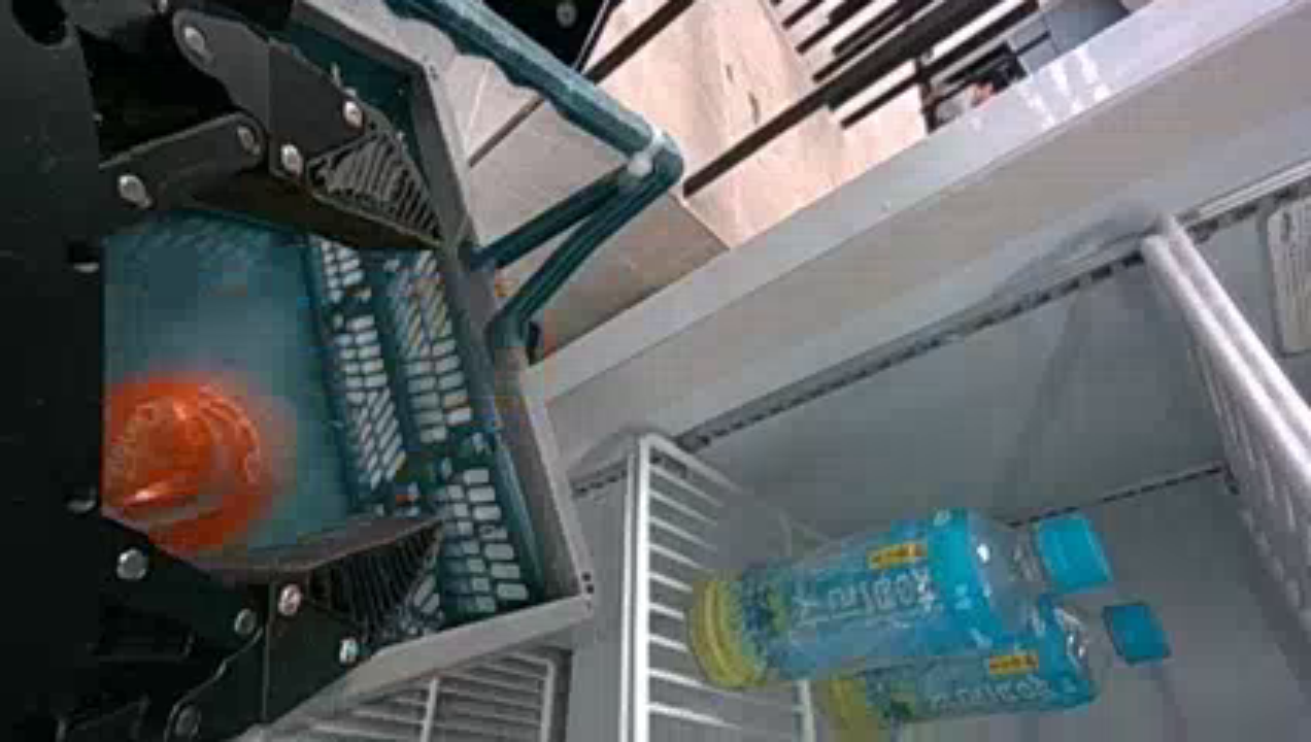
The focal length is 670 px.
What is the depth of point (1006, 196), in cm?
28.4
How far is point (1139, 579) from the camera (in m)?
0.516
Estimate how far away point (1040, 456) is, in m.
0.433
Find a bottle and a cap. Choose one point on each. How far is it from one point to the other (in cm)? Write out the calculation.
Bottle: at (922, 592), depth ≈ 30.6 cm
Cap: at (1071, 551), depth ≈ 29.7 cm
Gap in the image plane ≈ 6.6 cm
Depth gap = 30.6 - 29.7 = 0.9 cm
Total distance = √(gap in the image plane² + depth gap²) = √(6.6² + 0.9²) = 6.7 cm
